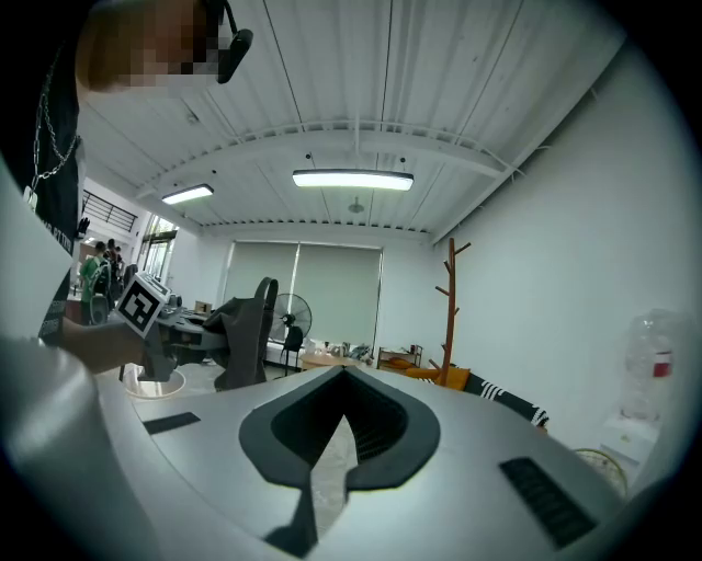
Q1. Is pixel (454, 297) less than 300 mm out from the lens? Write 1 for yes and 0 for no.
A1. 0

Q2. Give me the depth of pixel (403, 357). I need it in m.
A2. 2.63 m

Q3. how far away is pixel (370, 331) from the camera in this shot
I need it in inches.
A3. 118 in

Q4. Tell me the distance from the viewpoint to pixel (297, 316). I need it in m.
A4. 2.47 m

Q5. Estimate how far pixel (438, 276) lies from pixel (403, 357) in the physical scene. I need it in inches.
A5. 62 in

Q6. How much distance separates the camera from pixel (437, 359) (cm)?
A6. 245 cm

